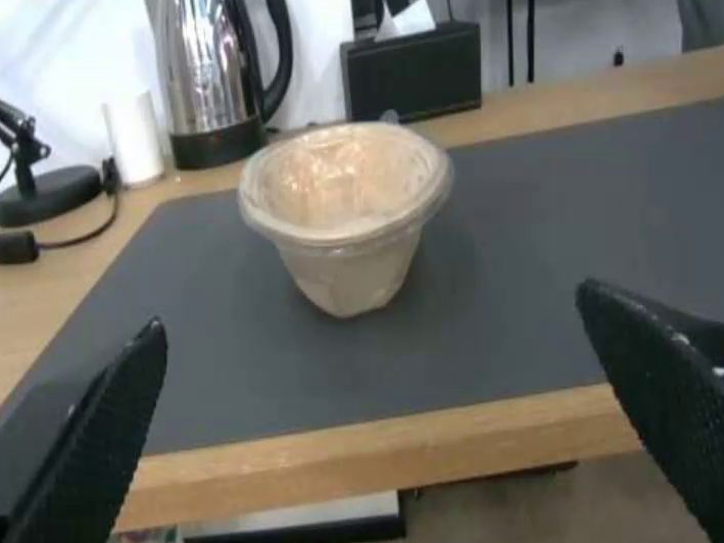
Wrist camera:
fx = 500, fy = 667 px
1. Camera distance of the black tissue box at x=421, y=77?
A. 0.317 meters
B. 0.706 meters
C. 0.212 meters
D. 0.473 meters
B
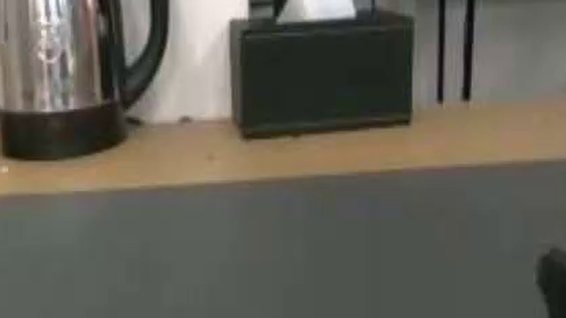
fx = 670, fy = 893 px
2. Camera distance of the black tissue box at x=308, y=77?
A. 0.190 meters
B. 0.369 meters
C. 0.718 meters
C
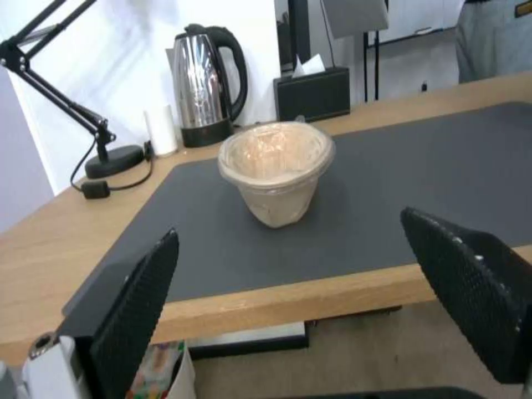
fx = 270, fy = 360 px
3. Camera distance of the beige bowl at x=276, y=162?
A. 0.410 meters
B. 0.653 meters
A
